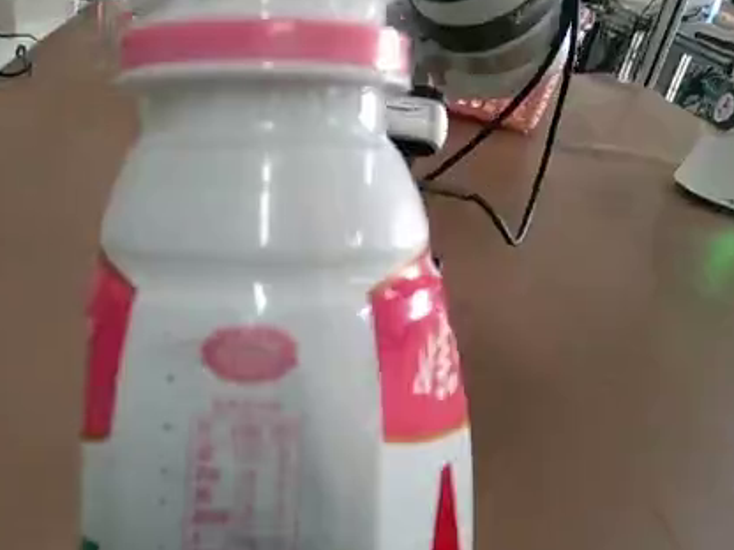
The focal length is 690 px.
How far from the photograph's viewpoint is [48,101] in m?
0.83

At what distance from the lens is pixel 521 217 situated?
78.2 cm

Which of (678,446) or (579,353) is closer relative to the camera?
(678,446)

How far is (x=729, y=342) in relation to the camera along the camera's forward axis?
0.62 metres

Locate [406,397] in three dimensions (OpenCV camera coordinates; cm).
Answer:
(0.5, 1.6, 8.8)

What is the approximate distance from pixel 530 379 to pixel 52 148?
53.9 centimetres

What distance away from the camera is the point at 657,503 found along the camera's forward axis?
42.4 cm

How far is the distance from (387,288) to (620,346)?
1.755ft

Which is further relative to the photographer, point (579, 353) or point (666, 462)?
point (579, 353)

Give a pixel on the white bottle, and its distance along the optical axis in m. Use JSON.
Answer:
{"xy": [276, 355], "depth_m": 0.083}

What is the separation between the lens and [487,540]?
373mm

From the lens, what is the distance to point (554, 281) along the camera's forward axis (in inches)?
26.00

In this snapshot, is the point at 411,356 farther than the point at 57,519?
No

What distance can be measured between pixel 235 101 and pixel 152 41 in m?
0.01

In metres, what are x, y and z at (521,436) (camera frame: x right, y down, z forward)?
(0.102, 0.108, 0.455)

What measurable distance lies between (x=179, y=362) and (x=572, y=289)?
60.9 centimetres

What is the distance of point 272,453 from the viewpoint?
0.272ft

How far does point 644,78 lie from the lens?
1.54m
